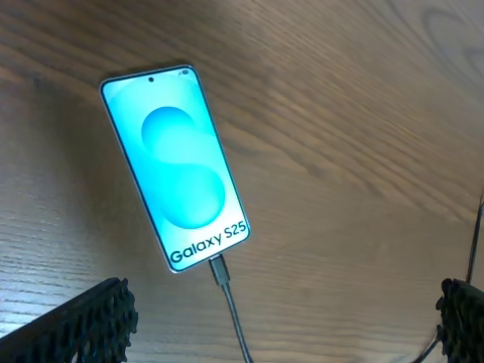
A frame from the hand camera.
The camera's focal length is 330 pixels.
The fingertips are 17.9 cm off the work surface.
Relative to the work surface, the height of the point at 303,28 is 0.0 cm.
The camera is 25.9 cm above the work surface.
